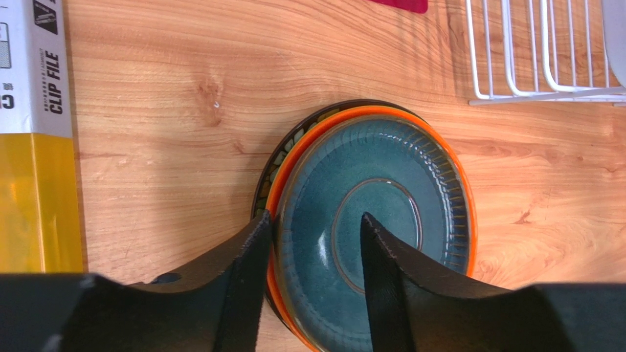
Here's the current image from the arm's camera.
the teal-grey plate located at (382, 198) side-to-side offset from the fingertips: right by 40 mm
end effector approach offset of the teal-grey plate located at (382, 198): 33 mm
